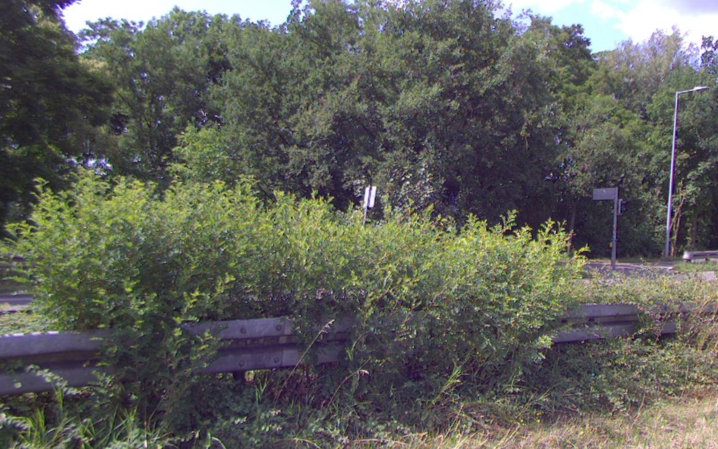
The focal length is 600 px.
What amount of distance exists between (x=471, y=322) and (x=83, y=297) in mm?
2388

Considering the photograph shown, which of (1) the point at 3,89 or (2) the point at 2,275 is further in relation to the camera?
(1) the point at 3,89

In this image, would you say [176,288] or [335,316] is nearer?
[176,288]

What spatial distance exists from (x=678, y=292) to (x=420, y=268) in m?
3.09

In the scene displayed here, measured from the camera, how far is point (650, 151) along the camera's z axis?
114ft

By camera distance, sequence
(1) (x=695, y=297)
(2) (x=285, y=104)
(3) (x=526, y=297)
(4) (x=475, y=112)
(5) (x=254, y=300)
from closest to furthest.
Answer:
(5) (x=254, y=300)
(3) (x=526, y=297)
(1) (x=695, y=297)
(4) (x=475, y=112)
(2) (x=285, y=104)

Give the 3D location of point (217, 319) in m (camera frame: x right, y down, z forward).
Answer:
(-0.94, 0.61, 4.08)

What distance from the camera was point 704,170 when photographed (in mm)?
32450

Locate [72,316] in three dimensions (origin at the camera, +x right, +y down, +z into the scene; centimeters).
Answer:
(-148, 46, 321)

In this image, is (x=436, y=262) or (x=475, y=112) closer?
(x=436, y=262)

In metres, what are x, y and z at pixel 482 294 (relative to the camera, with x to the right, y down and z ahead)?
(0.86, 0.47, 4.15)

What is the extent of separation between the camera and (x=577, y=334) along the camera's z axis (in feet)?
16.2

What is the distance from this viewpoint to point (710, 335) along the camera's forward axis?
500 centimetres

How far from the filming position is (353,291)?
4031 millimetres

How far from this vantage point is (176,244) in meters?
3.64

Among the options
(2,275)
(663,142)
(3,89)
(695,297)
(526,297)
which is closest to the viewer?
(2,275)

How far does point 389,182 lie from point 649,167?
26.0 m

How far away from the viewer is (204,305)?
3477 mm

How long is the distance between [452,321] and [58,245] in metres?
2.42

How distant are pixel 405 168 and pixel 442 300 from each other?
15.8 metres

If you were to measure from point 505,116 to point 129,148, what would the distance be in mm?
23004

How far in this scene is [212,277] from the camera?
348 centimetres

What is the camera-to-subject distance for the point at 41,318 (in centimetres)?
316
